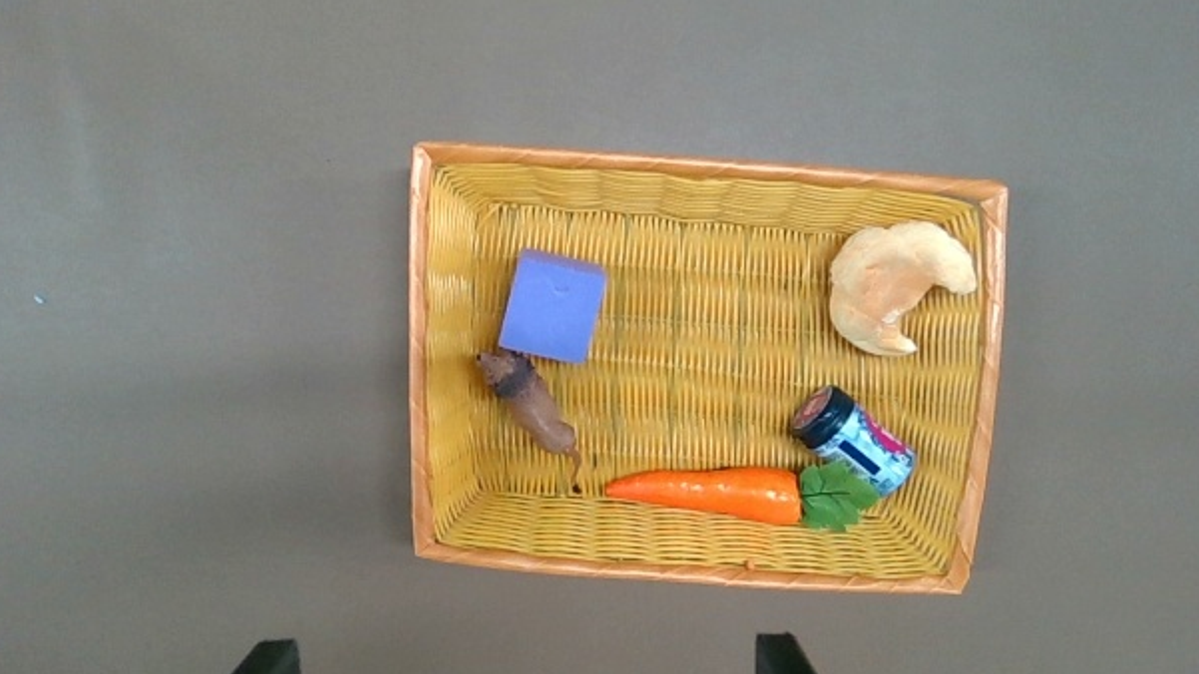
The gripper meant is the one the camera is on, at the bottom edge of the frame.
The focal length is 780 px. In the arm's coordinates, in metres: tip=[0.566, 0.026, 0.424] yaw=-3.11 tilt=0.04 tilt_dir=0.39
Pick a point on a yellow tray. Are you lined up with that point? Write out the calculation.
Yellow tray: at (451, 345)
Spot straight below the gripper: (583, 374)
Offset right in the picture ≈ -0.090 m
Offset up in the picture ≈ 0.025 m
Picture right, in the arm's axes = (cos(yaw), sin(yaw)) = (cos(-3.11), sin(-3.11)) = (-1.000, -0.032)
Picture up, in the arm's axes = (-sin(yaw), cos(yaw)) = (0.032, -1.000)
Move = offset right × picture right + offset up × picture up = -0.090 × (-1.000, -0.032) + 0.025 × (0.032, -1.000) = (0.091, -0.022) m
Target = tip + move = (0.566, 0.026) + (0.091, -0.022) = (0.657, 0.004) m
Length of the move = √(0.091² + (-0.022)²) = 0.094 m
Lined up (within 0.02 m)? 0.094 ≥ 0.02, so no
